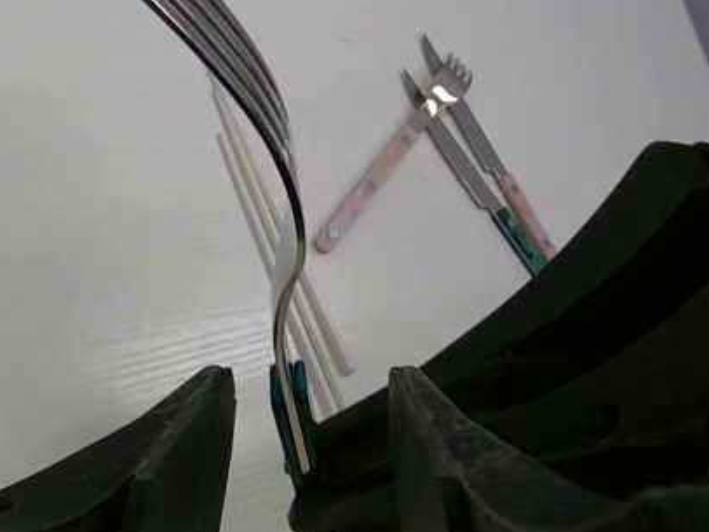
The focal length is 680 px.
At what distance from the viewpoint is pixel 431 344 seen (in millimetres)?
425

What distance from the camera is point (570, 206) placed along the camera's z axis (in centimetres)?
53.3

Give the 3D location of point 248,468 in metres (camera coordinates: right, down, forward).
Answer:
(-0.054, 0.103, 0.341)

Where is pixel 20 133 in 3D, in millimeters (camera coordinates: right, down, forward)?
(-165, -65, 334)

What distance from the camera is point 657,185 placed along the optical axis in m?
0.14

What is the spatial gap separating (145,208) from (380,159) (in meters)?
0.16

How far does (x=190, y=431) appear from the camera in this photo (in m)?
0.10

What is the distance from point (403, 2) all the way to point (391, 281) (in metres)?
0.22

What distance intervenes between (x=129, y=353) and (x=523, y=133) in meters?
0.34

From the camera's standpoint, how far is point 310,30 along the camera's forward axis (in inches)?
17.83

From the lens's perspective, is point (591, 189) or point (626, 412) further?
point (591, 189)

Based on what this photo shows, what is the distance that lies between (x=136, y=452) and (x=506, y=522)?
0.174 ft

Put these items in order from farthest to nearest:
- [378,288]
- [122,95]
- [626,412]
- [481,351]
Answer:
[378,288]
[122,95]
[481,351]
[626,412]

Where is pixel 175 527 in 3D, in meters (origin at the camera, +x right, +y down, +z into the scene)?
(-0.025, 0.036, 0.091)

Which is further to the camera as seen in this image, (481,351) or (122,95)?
(122,95)

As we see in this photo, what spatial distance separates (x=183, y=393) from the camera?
0.400ft

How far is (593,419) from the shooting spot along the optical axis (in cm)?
13.8

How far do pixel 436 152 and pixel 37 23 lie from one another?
25.8 centimetres

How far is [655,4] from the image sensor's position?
0.70 m

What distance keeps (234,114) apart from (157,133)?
5.0 centimetres

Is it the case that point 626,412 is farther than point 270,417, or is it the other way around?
point 270,417

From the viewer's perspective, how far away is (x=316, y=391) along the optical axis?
37.5cm

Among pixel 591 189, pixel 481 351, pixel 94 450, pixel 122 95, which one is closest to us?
pixel 94 450
